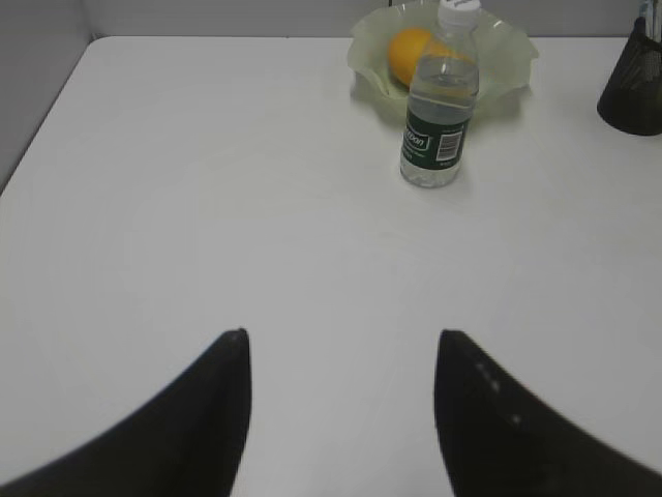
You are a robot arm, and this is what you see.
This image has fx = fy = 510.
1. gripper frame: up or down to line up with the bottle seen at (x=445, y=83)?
up
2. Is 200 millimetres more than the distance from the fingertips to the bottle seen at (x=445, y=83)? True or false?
false
